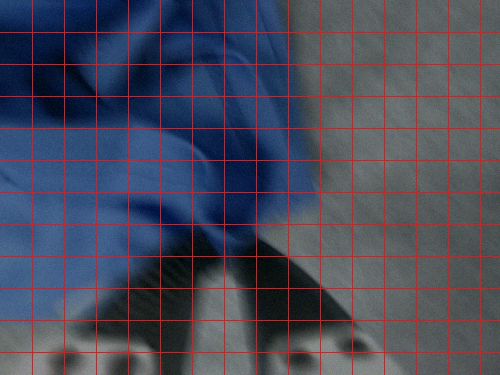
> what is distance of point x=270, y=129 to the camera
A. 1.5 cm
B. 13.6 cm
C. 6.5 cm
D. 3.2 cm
B
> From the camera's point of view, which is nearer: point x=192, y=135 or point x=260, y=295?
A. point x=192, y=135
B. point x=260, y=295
B
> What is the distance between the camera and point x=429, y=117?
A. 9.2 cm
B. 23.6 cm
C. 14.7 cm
C
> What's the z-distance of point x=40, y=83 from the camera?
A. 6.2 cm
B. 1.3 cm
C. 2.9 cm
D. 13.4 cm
D
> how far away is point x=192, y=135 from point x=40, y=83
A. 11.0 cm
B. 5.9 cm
B
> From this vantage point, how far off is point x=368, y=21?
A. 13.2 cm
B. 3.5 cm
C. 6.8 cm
A
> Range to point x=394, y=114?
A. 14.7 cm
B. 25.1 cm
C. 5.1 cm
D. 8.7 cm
A
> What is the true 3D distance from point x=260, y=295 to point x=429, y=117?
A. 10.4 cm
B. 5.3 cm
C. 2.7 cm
A
